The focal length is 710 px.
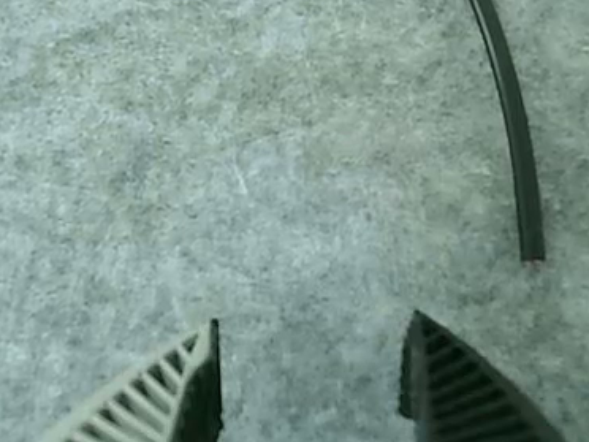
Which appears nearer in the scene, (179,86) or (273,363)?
(273,363)

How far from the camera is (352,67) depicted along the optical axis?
0.184 m

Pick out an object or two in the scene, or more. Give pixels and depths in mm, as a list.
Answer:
- grey felt mat (32, 75): 190 mm

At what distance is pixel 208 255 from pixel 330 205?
3.2 centimetres

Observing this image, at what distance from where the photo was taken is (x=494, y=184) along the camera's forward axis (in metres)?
0.171

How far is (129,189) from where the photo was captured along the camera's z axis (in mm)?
177

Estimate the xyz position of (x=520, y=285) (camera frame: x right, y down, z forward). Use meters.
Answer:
(0.052, 0.015, 0.163)

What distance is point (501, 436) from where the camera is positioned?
9.7 cm

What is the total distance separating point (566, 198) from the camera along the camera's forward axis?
0.555 ft

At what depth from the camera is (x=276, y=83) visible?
0.184 m

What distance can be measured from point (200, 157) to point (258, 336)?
4.8 centimetres

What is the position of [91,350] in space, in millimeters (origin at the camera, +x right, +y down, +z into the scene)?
(-47, 30, 165)

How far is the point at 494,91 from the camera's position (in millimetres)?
180

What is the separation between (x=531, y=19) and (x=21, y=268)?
0.468ft

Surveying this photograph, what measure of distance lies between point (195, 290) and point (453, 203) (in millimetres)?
65

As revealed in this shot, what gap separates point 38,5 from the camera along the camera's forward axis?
197 mm

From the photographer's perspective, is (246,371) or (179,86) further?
(179,86)
